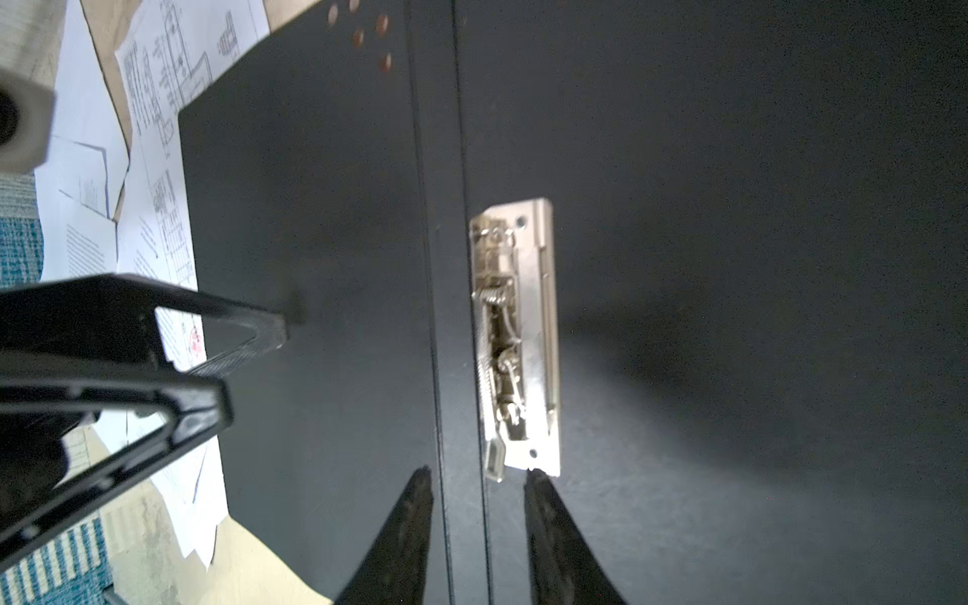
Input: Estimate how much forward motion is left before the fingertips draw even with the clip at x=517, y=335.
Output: About 5.4 centimetres.
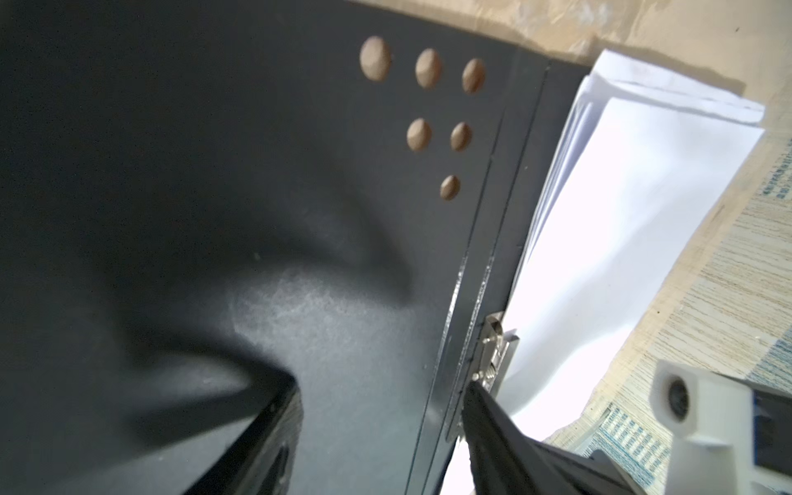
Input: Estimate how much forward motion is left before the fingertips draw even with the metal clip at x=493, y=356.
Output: About 3.1 centimetres.
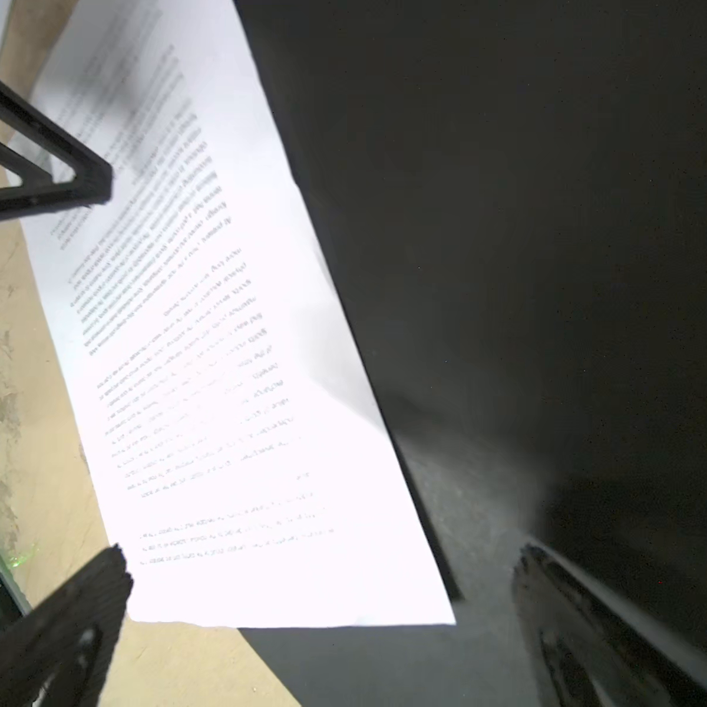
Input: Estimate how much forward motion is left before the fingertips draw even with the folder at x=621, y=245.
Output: About 3.1 centimetres.
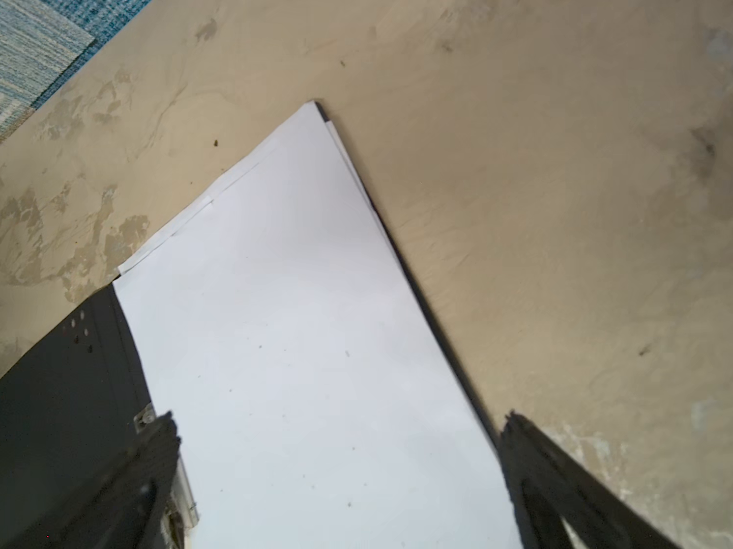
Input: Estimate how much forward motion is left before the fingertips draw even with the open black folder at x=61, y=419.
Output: About 14.3 centimetres.
